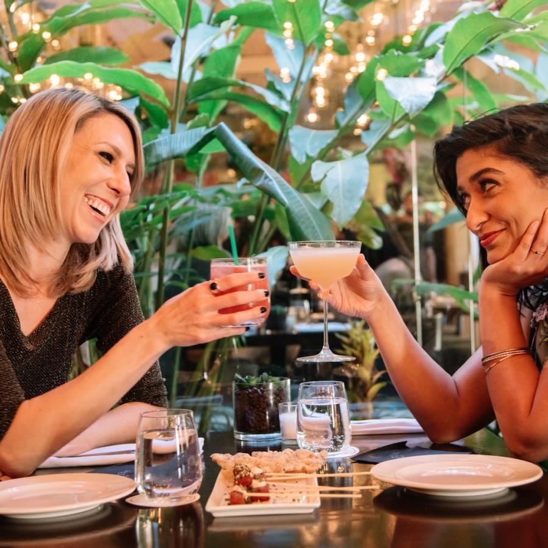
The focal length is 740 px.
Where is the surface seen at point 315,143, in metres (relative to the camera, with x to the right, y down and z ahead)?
(0.17, -0.55, 3.14)

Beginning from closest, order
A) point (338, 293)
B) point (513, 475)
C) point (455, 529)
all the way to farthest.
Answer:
point (455, 529)
point (513, 475)
point (338, 293)

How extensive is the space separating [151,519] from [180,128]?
7.42 feet

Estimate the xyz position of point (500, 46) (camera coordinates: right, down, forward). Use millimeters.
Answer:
(990, -995, 3250)

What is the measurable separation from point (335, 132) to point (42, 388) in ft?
5.46

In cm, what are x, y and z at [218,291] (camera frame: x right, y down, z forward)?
(-11, 3, 144)

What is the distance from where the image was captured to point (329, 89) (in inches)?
140

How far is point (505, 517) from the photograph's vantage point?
1.13 metres

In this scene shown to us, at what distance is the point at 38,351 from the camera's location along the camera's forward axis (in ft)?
6.97

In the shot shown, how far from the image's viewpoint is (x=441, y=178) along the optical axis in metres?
2.22

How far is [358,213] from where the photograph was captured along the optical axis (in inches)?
134

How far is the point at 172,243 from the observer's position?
3.36 m

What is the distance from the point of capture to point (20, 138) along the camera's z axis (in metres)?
2.10

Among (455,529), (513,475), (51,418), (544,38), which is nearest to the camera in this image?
(455,529)

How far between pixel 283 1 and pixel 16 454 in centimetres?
200

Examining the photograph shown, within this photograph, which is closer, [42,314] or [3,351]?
[3,351]

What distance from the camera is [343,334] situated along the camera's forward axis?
3469 millimetres

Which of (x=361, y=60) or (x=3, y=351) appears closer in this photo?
(x=3, y=351)

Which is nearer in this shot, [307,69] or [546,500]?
[546,500]

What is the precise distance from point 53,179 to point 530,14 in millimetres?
2543

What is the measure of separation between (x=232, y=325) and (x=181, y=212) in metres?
1.79

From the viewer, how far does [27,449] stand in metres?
1.55

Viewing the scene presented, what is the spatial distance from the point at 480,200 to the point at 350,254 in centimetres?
42
